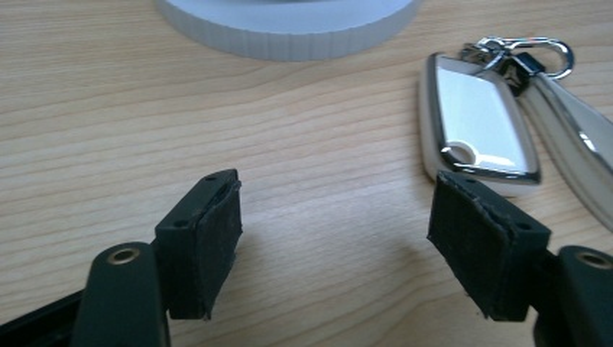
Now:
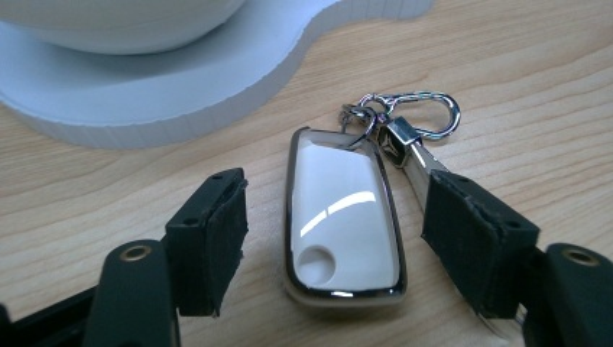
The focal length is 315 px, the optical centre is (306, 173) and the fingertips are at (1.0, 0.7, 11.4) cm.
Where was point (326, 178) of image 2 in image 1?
[459, 95]
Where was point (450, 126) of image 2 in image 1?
[564, 70]
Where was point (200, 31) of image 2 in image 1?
out of view
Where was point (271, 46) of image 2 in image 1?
out of view
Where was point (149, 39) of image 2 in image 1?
out of view
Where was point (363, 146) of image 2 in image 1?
[488, 75]
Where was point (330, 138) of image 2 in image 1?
[457, 66]
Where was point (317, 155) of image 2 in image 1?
[448, 77]
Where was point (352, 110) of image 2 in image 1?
[475, 46]
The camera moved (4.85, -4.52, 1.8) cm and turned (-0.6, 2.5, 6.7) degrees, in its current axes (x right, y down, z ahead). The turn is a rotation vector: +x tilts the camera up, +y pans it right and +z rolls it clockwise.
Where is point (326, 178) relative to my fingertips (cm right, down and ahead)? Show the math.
In image 1: (459, 95)
Lens distortion: small
With the camera's turn undone = (459, 95) rotated by (0.6, -2.5, -6.7) degrees = (433, 77)
Parallax in x = 433 - 326 = 107 px
Pixels from centre = 433 - 306 = 127 px
Depth = (focal length * move right - pixels from centre * move ahead) / parallax = (315 * 4.85 - 127 * 1.8) / 107 = (1527.75 - 228.6) / 107 = 1299.15 / 107 = 12.1 cm
Right of the camera = (x - centre x) * depth / focal length = (326 - 306) * 12.1 / 315 = 0.8 cm
Down from the camera = (y - centre y) * depth / focal length = (178 - 173) * 12.1 / 315 = 0.2 cm
Offset = (right, down, depth) - fingertips = (0.8, 0.2, 12.1) - (1.0, 0.7, 11.4) = (-0.2, -0.5, 0.7) cm
Between the fingers? maybe
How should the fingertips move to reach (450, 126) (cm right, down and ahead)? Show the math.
In image 1: (564, 70)
Lens distortion: small
With the camera's turn undone = (564, 70) rotated by (0.6, -2.5, -6.7) degrees = (529, 42)
Parallax in y = 42 - 126 = -84 px
Pixels from centre = 42 - 173 = -131 px
Depth = (focal length * move down - pixels from centre * move ahead) / parallax = (315 * (-4.52) - (-131) * 1.8) / (-84) = (-1423.8 - (-235.8)) / (-84) = -1188 / (-84) = 14.1 cm
Right of the camera = (x - centre x) * depth / focal length = (450 - 306) * 14.1 / 315 = 6.4 cm
Down from the camera = (y - centre y) * depth / focal length = (126 - 173) * 14.1 / 315 = -2.1 cm
Offset = (right, down, depth) - fingertips = (6.4, -2.1, 14.1) - (1.0, 0.7, 11.4) = (5.4, -2.8, 2.7) cm
Between the fingers? no
